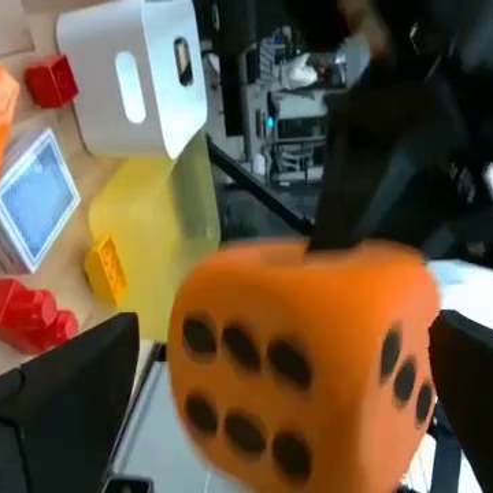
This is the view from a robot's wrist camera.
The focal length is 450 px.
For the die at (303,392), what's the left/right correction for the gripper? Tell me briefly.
Close to 0.7 cm to the right.
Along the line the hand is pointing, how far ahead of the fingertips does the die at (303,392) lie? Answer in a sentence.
The die at (303,392) is 0.9 cm ahead.
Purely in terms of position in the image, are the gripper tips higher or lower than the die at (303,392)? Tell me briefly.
The gripper tips are higher in the image.
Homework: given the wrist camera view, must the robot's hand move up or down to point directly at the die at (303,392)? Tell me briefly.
Should be down.
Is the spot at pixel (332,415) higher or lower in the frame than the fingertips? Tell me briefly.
In the frame, the spot at pixel (332,415) appears lower than the fingertips.
